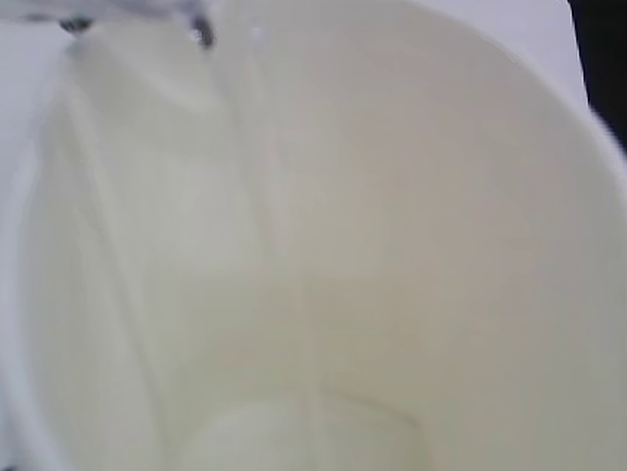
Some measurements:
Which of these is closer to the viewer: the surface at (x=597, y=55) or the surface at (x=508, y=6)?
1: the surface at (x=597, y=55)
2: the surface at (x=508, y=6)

2

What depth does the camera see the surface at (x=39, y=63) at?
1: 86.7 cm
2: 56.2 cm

2

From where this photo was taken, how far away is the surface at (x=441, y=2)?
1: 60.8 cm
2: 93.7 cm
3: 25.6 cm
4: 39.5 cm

1

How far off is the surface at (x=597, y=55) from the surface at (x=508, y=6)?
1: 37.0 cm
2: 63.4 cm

2

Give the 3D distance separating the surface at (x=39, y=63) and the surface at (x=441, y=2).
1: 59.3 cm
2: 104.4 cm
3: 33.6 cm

3

